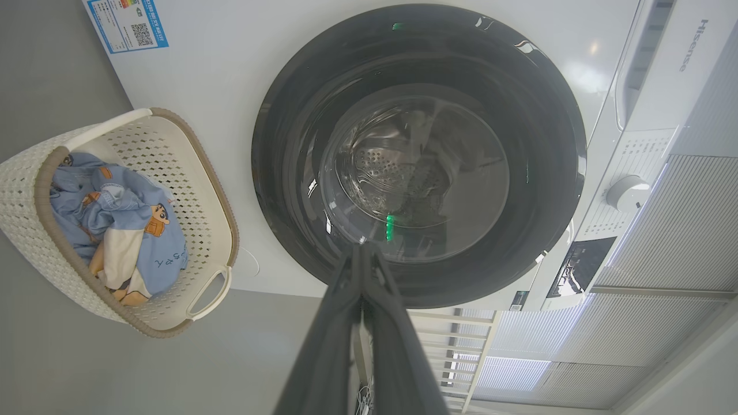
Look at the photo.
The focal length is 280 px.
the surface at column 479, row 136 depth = 40.4 centimeters.
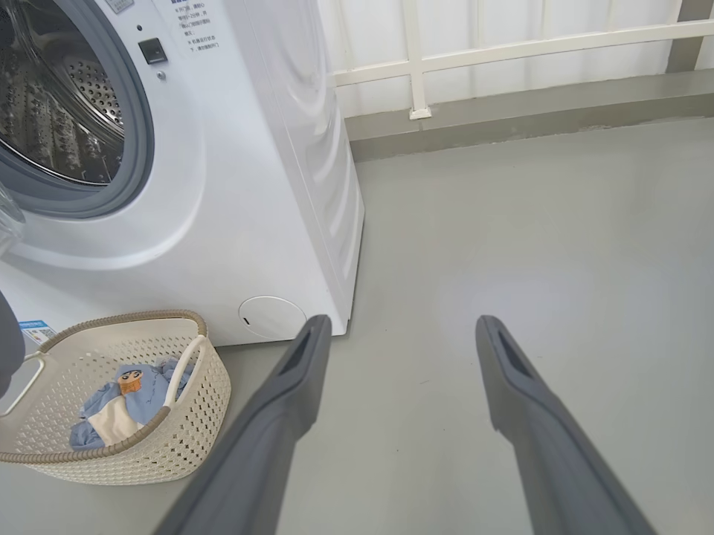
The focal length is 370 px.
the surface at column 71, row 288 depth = 58.2 centimeters.
